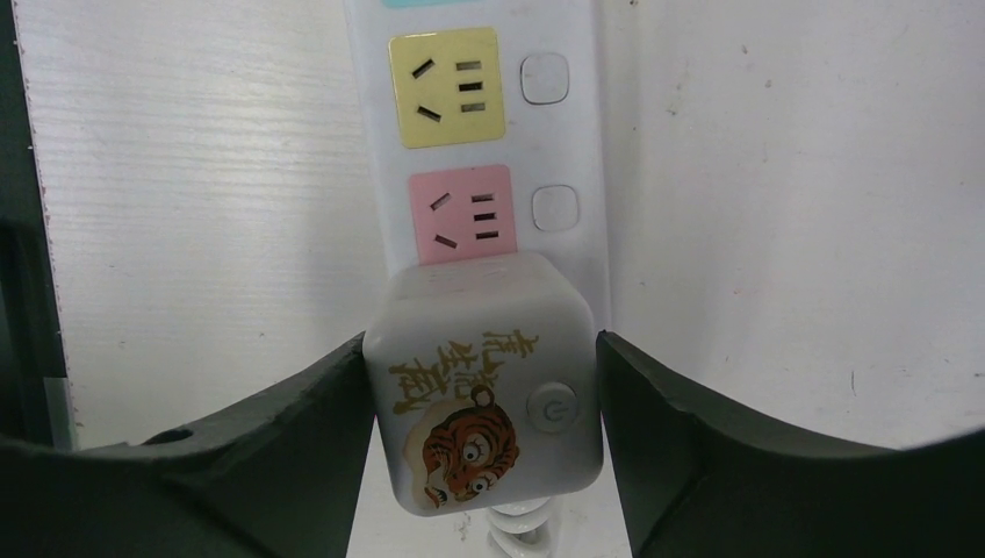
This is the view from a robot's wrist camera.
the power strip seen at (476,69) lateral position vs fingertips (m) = left by 0.004
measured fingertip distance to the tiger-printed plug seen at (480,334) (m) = 0.033
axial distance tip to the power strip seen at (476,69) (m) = 0.070
